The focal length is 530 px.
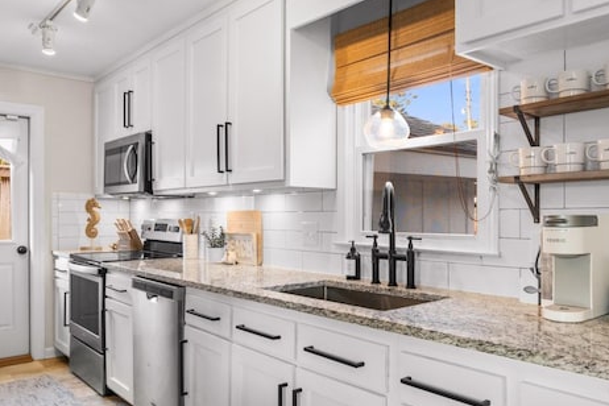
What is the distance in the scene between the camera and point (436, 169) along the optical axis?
234cm

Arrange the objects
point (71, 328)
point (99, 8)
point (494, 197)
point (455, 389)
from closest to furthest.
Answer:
point (455, 389), point (494, 197), point (99, 8), point (71, 328)

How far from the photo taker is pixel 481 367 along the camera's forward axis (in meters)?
1.31

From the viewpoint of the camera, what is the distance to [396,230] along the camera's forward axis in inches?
98.0

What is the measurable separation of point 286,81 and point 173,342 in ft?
4.63

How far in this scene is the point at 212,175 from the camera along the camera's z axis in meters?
3.10

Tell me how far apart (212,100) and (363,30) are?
39.9 inches

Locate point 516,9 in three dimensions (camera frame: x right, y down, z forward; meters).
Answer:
(0.63, -0.58, 1.52)

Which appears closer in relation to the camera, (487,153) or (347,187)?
(487,153)

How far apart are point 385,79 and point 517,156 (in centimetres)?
81

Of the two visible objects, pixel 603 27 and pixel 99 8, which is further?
pixel 99 8

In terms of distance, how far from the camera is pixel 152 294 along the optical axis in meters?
2.83

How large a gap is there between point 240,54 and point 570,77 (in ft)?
5.86

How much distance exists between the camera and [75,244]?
15.6 feet

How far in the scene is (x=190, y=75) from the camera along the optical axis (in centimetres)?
334

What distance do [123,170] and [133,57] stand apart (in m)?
0.86

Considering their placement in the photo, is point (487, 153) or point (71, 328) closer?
point (487, 153)

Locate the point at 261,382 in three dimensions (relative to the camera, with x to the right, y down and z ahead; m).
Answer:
(-0.17, 0.71, 2.09)

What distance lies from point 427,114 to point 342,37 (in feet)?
2.12

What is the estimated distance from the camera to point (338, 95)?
2682 mm

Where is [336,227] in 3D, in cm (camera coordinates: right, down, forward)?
(17, 13, 273)

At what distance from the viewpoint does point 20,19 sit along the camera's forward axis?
3448mm

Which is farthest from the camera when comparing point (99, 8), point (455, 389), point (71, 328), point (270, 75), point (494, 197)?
point (71, 328)
